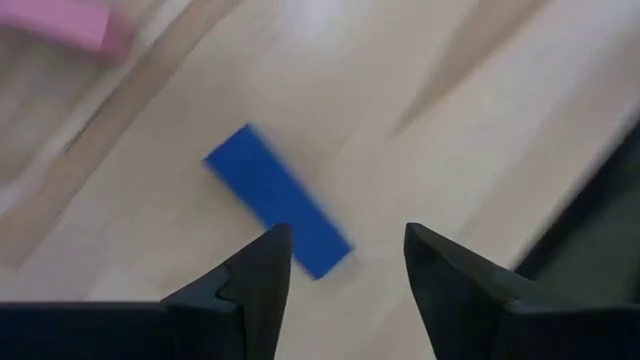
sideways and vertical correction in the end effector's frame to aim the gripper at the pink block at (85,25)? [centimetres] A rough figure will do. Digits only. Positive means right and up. [-9, 7]
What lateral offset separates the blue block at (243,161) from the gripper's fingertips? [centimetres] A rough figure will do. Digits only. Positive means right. -4
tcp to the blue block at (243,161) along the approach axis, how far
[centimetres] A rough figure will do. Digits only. 3
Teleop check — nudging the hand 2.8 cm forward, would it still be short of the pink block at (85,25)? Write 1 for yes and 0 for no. 0
